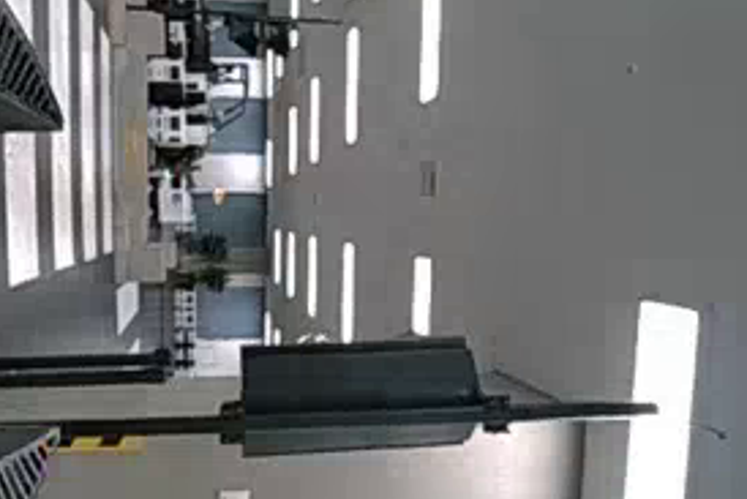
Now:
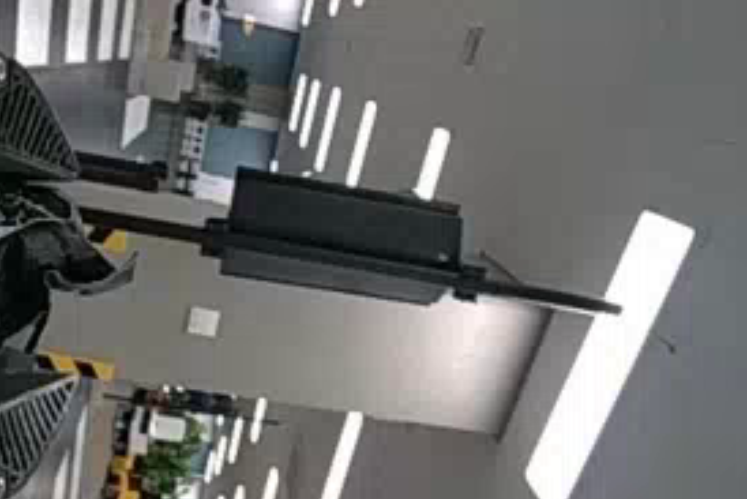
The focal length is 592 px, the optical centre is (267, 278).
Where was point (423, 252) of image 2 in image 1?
[442, 392]
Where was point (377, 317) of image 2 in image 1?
[412, 467]
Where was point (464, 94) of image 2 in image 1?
[434, 222]
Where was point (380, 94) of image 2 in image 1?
[354, 234]
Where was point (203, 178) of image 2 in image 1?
[200, 345]
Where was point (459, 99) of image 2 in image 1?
[430, 227]
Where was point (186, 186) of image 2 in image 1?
[186, 356]
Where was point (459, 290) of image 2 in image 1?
[488, 423]
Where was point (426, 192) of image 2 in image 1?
[423, 320]
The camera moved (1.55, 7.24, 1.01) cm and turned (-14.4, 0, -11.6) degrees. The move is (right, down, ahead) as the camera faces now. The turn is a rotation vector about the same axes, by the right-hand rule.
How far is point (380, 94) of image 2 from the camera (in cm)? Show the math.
Match in image 1: (354, 234)
Lens distortion: small
Without the rotation = (354, 234) rotated by (14.4, 0, 11.6) degrees = (381, 99)
Shift in y = 99 - 94 = 5 px, too small to triangulate
Depth ≈ 614.4 cm
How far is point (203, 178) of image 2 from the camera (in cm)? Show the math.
Match in image 1: (200, 345)
Lens distortion: small
Without the rotation = (200, 345) rotated by (14.4, 0, 11.6) degrees = (203, 181)
Shift in y = 181 - 178 = 3 px, too small to triangulate
Depth ≈ 1032.1 cm
